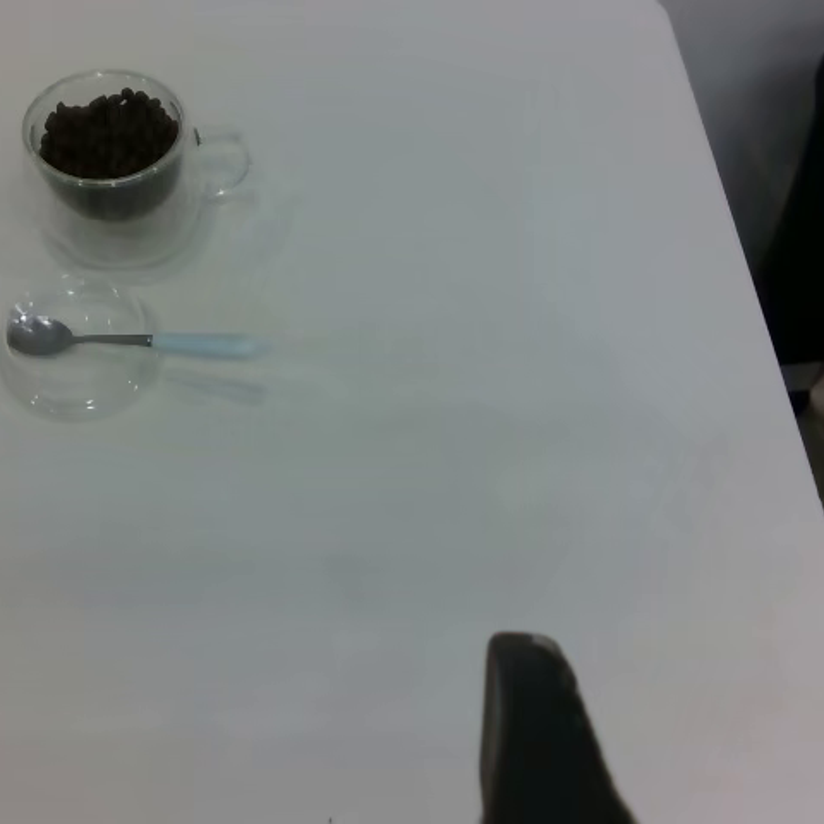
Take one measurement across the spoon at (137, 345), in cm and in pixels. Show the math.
Actual size ≈ 13.4 cm
Edges: (8, 333), (256, 356)
Apparent size = √((256 - 8)² + (356 - 333)²) = 249 px
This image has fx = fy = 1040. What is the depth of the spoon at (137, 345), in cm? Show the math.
Depth = focal length × actual size / apparent size = 1040 × 13.4 / 249 = 56.0 cm
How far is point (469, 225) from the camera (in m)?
0.619
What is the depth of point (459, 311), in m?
0.585
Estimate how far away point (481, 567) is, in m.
0.502
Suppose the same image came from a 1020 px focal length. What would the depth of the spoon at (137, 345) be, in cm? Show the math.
Depth = focal length × actual size / apparent size = 1020 × 13.4 / 249 = 54.9 cm
